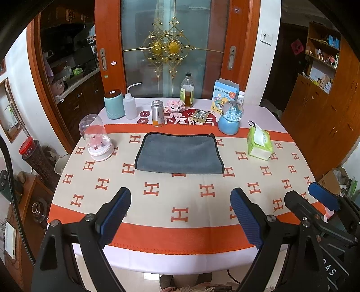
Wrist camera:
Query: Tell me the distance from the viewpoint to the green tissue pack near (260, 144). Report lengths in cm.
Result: Roughly 48.5 cm from the viewpoint.
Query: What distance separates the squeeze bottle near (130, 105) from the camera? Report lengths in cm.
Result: 60.9 cm, roughly.
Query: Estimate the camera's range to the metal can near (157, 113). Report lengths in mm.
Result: About 572 mm.
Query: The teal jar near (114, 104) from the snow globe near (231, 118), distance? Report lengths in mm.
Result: My estimate is 550 mm.
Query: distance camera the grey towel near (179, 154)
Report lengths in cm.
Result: 50.0 cm from the camera.
